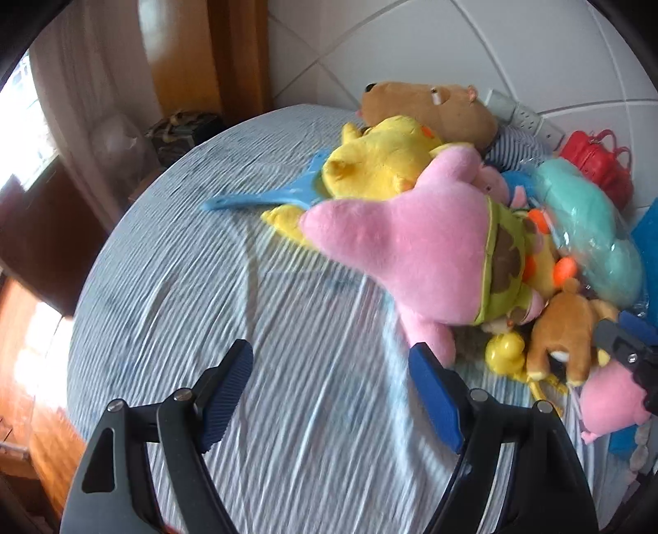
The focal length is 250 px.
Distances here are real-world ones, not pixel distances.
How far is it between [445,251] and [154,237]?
0.406 meters

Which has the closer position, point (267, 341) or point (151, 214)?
point (267, 341)

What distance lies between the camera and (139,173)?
2.933 ft

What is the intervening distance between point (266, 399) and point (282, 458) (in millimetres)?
66

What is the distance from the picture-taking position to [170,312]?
0.276 m

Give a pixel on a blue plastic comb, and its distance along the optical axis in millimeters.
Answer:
(263, 196), 361 millimeters

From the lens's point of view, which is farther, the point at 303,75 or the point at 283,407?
the point at 303,75

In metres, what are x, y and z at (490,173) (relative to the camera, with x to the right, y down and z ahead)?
(0.279, -0.180, 0.344)

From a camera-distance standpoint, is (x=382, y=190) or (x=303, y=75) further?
(x=303, y=75)

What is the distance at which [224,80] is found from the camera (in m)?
0.510

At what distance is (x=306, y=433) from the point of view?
220 millimetres

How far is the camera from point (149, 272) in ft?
0.994

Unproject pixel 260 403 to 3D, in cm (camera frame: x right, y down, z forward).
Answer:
(-7.0, 13.0, 23.3)

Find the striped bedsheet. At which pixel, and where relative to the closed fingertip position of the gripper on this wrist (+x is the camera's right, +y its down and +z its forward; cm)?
[258, 371], offset (-7.4, 6.6, 12.0)

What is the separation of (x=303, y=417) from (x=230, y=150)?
0.498m

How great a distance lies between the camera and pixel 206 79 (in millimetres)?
489

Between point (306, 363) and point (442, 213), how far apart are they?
0.654ft

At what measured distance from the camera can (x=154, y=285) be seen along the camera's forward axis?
294 mm

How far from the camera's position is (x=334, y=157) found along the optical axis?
28.6cm
